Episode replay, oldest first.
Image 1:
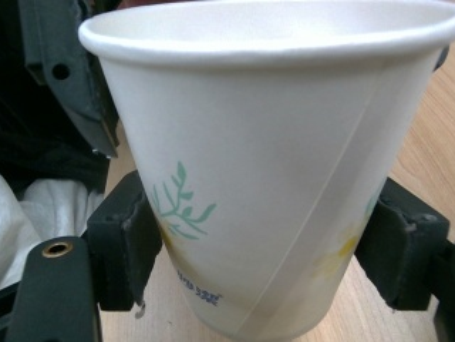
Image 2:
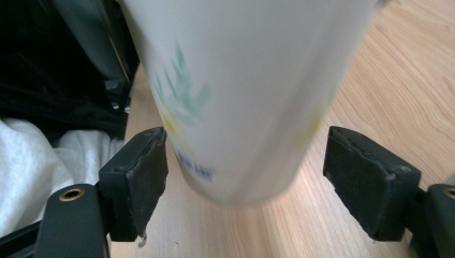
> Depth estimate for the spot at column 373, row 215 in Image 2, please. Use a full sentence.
The spot at column 373, row 215 in Image 2 sits 7.1cm from the camera.
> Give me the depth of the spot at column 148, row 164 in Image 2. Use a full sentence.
The camera is separated from the spot at column 148, row 164 in Image 2 by 7.9cm.
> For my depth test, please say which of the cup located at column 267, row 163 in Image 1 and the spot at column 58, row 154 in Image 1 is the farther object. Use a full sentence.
Looking at the cup located at column 267, row 163 in Image 1 and the spot at column 58, row 154 in Image 1, the one further back is the spot at column 58, row 154 in Image 1.
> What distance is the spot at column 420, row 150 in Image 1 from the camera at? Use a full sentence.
In camera coordinates, the spot at column 420, row 150 in Image 1 has a depth of 24.6cm.
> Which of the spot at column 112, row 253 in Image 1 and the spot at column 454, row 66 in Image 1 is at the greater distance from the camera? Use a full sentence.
Between the spot at column 112, row 253 in Image 1 and the spot at column 454, row 66 in Image 1, the object deeper in the scene is the spot at column 454, row 66 in Image 1.
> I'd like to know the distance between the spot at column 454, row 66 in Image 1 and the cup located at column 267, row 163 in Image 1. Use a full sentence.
The distance from the spot at column 454, row 66 in Image 1 to the cup located at column 267, row 163 in Image 1 is 34.9cm.
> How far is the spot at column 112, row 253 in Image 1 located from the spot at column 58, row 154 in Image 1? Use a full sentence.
The real-world distance between the spot at column 112, row 253 in Image 1 and the spot at column 58, row 154 in Image 1 is approximately 25.6cm.
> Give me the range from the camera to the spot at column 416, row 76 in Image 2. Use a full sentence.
The spot at column 416, row 76 in Image 2 appears at a camera distance of 24.5cm.
